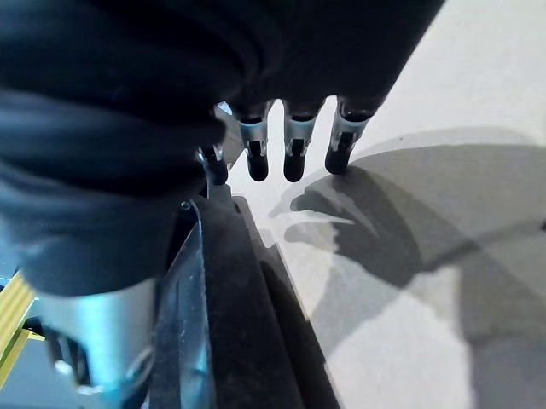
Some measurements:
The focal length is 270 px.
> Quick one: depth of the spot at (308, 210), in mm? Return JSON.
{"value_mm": 205}
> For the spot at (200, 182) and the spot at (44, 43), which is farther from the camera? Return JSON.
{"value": "spot at (200, 182)"}
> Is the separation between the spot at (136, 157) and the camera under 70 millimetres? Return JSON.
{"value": false}
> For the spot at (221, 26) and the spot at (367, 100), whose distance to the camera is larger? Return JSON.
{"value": "spot at (367, 100)"}
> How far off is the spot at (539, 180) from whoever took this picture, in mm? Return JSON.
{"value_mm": 125}
